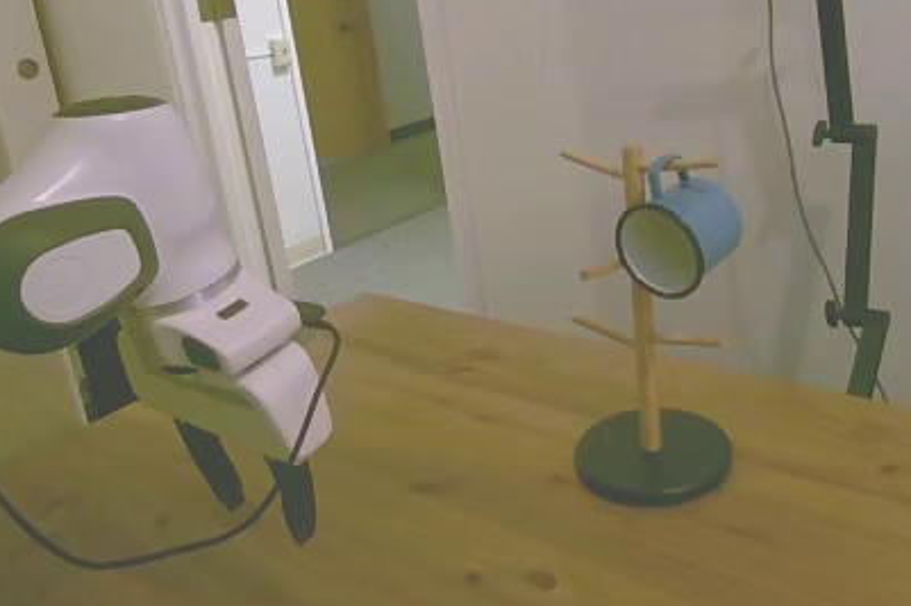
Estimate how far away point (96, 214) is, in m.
0.53
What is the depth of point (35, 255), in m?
0.50
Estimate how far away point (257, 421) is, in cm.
60.6
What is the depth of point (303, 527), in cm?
67.1
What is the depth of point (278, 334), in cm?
59.1
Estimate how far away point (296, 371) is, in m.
0.60
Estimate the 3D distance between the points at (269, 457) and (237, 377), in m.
0.09
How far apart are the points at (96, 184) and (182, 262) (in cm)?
7.8
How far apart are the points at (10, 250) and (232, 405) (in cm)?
19.1
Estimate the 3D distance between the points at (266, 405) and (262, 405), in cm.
0.4
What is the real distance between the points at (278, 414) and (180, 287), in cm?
10.6
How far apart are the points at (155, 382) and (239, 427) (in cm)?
9.9
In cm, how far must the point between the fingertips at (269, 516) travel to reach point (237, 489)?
4.2
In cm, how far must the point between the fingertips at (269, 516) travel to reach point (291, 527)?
5.3
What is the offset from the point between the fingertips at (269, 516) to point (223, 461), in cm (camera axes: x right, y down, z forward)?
-3.9, -4.0, 1.1
